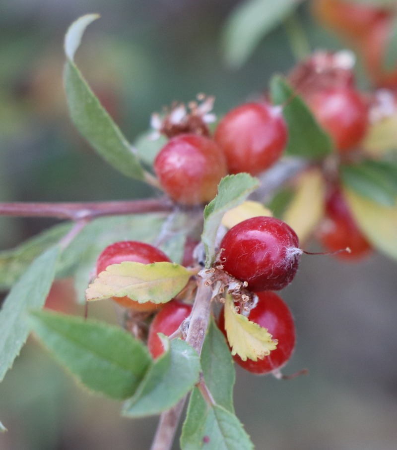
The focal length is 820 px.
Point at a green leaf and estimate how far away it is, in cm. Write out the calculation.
Pixel: (95, 112)
Opposite edges: (65, 36), (128, 176)
Apparent size = sqrt((128 - 65)^2 + (176 - 36)^2) = 154 px
True size ≈ 2.4 cm
Depth = focal length * true size / apparent size = 820 * 2.4 / 154 = 12.8 cm
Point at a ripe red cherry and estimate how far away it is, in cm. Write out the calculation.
Pixel: (276, 326)
Opposite edges: (266, 373), (272, 292)
Apparent size = sqrt((272 - 266)^2 + (373 - 292)^2) = 81 px
True size ≈ 1.1 cm
Depth = focal length * true size / apparent size = 820 * 1.1 / 81 = 11.1 cm
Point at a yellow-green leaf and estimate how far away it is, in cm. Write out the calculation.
Pixel: (139, 282)
Opposite edges: (89, 286), (189, 278)
Apparent size = sqrt((189 - 89)^2 + (286 - 278)^2) = 100 px
True size ≈ 1.3 cm
Depth = focal length * true size / apparent size = 820 * 1.3 / 100 = 10.7 cm
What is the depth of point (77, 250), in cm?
14.4
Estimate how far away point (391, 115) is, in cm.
16.6
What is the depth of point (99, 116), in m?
0.13
